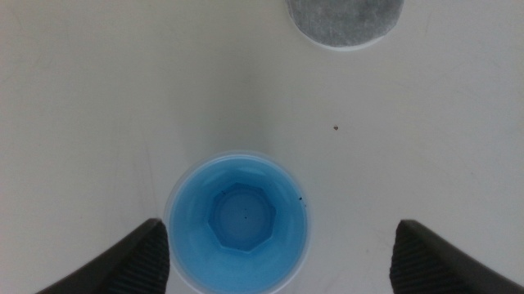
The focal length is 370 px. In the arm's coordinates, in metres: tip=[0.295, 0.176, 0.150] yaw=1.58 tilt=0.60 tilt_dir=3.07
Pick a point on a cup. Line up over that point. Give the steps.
Cup: pixel (238, 220)
Going straight down, the gripper lands at: (260, 246)
Offset right in the picture ≈ -0.015 m
Offset up in the picture ≈ 0.016 m
Picture right, in the arm's axes = (cos(yaw), sin(yaw)) = (cos(1.58), sin(1.58)) = (-0.009, 1.000)
Picture up, in the arm's axes = (-sin(yaw), cos(yaw)) = (-1.000, -0.009)
Move = offset right * picture right + offset up * picture up = -0.015 * (-0.009, 1.000) + 0.016 * (-1.000, -0.009) = (-0.016, -0.015) m
New position = tip + move = (0.295, 0.176) + (-0.016, -0.015) = (0.279, 0.161) m
Length of the move = sqrt((-0.016)^2 + (-0.015)^2) = 0.022 m
Lined up before the move (within 0.02 m)? 0.022 >= 0.02, so no
